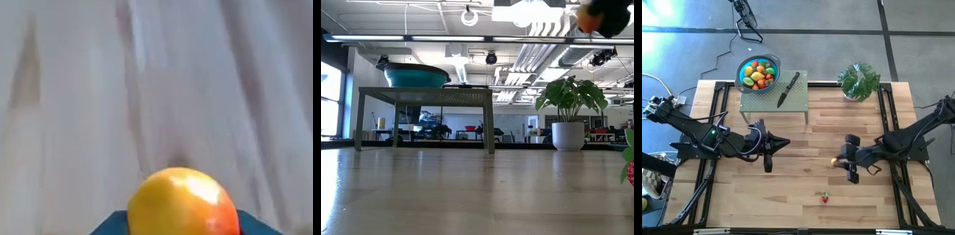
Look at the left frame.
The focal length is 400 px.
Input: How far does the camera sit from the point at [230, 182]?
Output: Depth: 11.9 inches.
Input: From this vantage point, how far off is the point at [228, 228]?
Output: The camera is 3.5 inches from the point at [228, 228].
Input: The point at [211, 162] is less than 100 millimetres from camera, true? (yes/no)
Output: no
